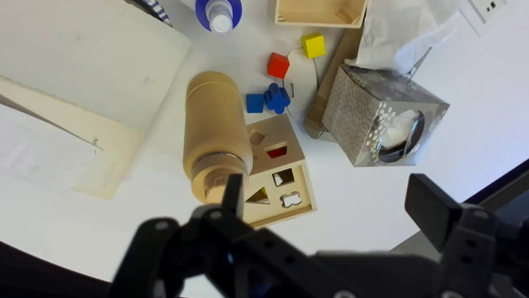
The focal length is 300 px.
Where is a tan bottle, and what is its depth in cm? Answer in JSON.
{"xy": [215, 120], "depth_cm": 39.7}
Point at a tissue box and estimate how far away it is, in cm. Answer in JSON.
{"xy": [388, 120], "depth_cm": 42.6}
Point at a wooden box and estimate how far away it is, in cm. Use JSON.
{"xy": [275, 163], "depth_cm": 49.2}
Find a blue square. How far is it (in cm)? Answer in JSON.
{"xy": [255, 102], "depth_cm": 54.1}
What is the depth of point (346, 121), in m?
0.487
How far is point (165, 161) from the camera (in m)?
0.607
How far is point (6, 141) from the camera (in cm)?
48.3
